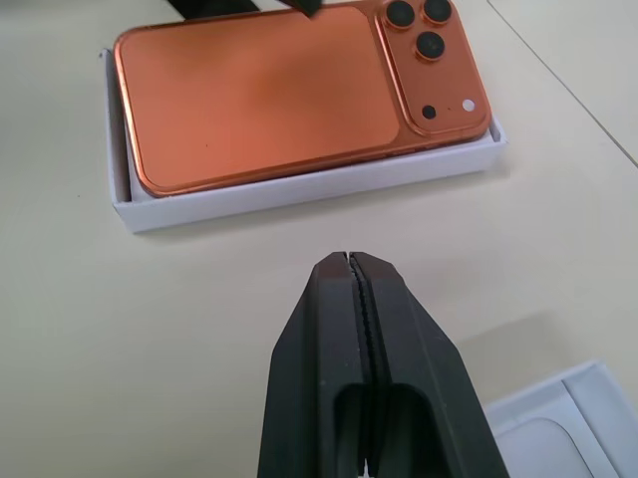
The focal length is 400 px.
Report the depth value at the white box near 300,194. Roughly is fine. -> 176mm
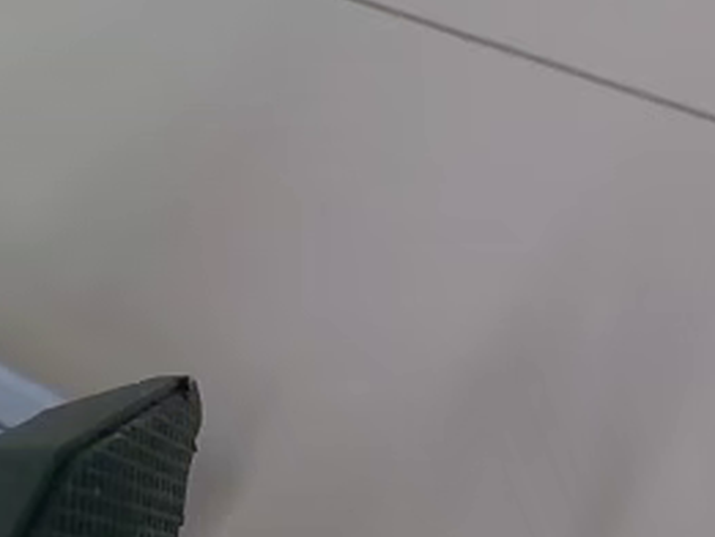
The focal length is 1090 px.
Report the depth value at pixel 557,349. Roughly is fine. -> 192mm
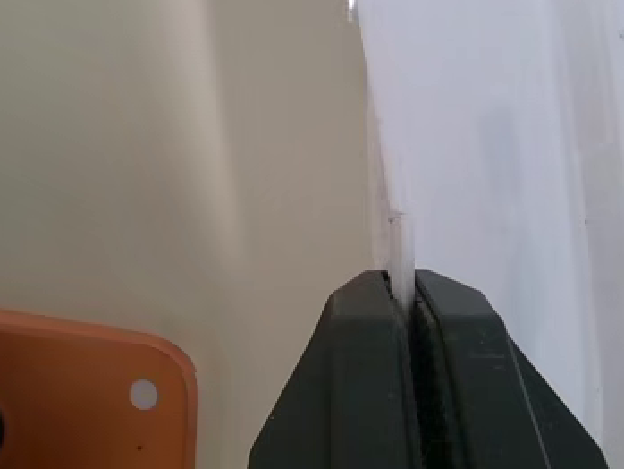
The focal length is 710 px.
Report the depth value at pixel 185,278. Roughly is fine. -> 171mm
